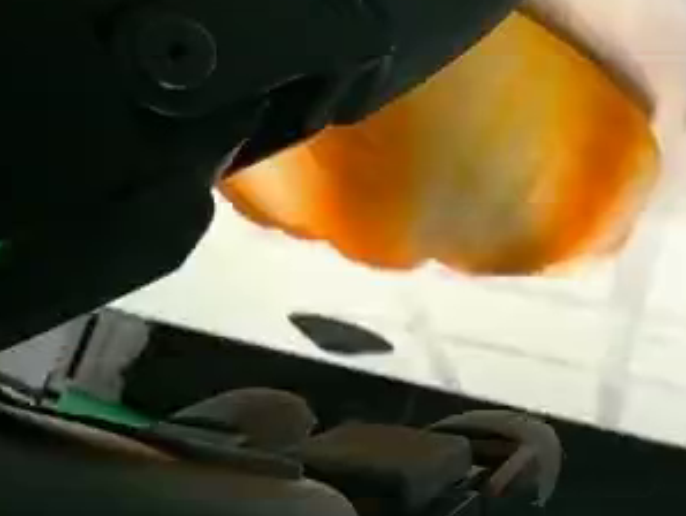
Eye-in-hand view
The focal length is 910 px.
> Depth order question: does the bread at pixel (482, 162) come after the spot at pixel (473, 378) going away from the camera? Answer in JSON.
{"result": false}
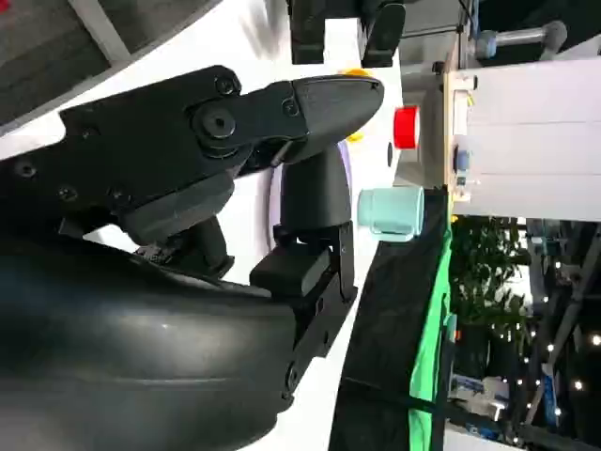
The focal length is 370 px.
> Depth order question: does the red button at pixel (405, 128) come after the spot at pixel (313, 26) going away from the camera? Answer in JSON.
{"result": true}
